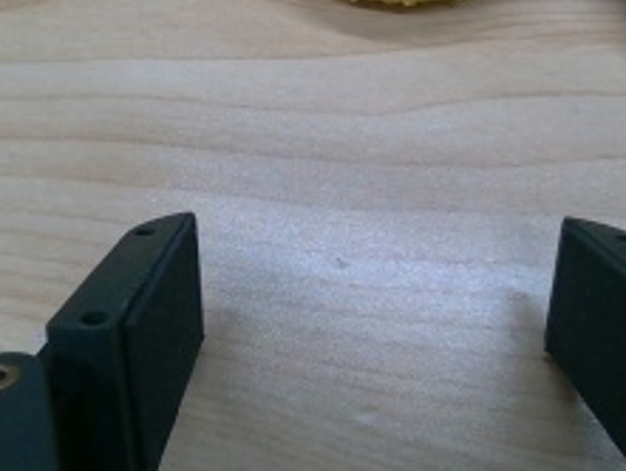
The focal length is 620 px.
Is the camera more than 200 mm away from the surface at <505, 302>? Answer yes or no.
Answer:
no
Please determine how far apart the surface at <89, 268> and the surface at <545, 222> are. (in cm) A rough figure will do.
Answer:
About 9 cm apart.
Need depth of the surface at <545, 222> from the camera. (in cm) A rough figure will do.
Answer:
Roughly 12 cm.
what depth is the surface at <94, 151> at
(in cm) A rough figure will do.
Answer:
Roughly 13 cm.
